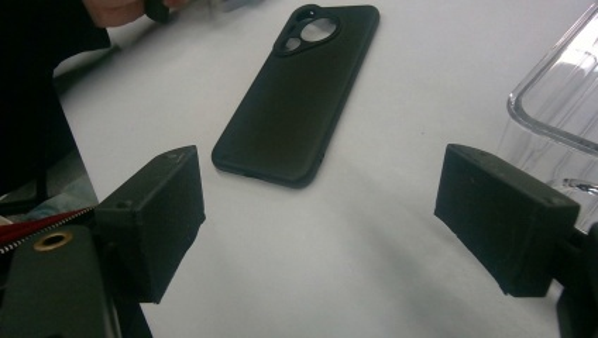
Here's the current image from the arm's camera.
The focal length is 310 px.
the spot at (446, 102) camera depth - 18.1 cm
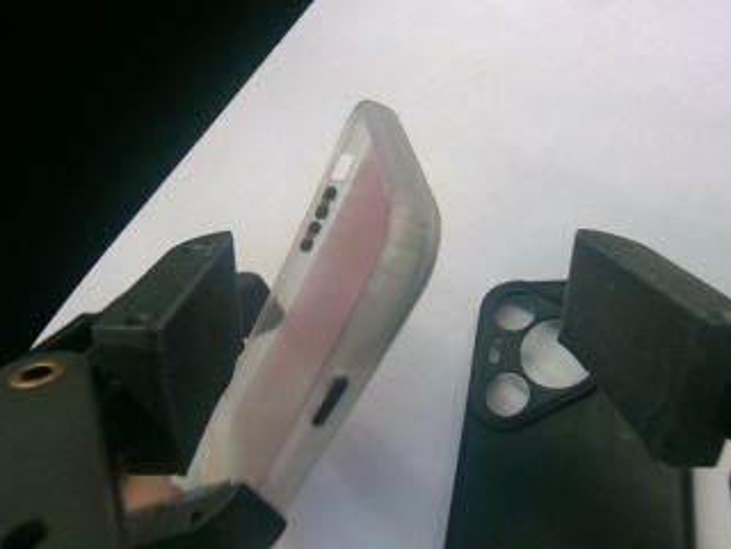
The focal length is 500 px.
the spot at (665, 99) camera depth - 22.9 cm
